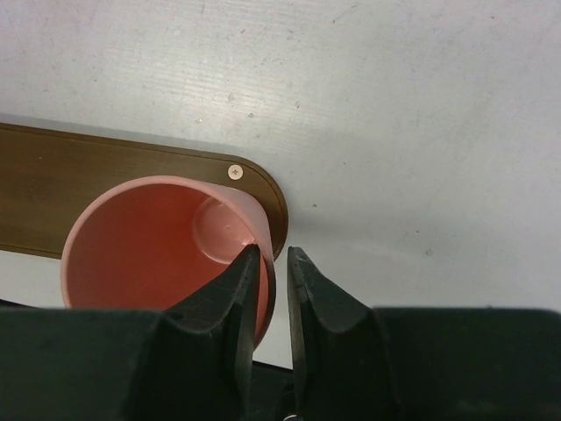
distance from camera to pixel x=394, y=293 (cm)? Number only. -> 29.0
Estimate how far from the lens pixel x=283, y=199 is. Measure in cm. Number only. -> 25.8
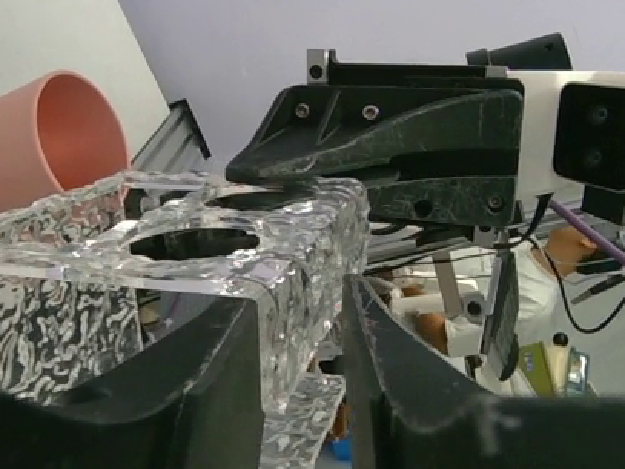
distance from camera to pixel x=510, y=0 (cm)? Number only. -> 72.1
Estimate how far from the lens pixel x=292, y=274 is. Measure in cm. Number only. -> 13.6
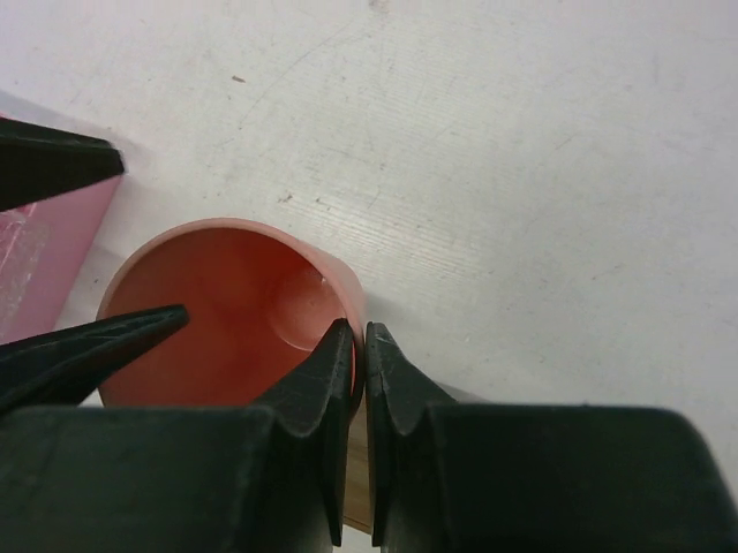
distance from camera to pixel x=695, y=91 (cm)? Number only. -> 32.1
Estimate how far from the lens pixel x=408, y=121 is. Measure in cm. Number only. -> 35.2
